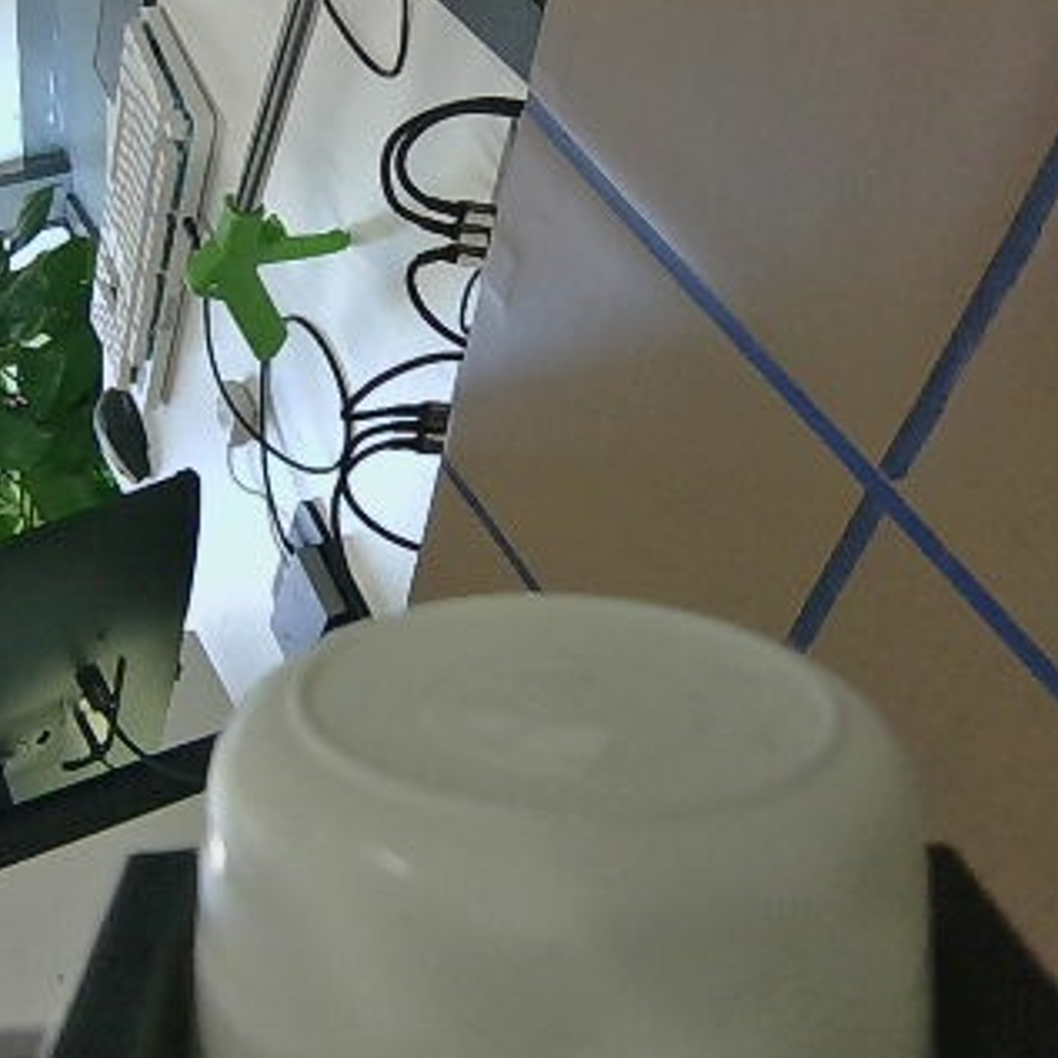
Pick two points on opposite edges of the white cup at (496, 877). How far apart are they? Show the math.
Actual size: about 5.7 cm
Endpoints: (201, 877), (926, 877)
Apparent size = 926 - 201 = 725 px
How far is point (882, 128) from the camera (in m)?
0.504
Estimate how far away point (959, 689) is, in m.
0.542
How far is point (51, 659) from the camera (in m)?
1.088
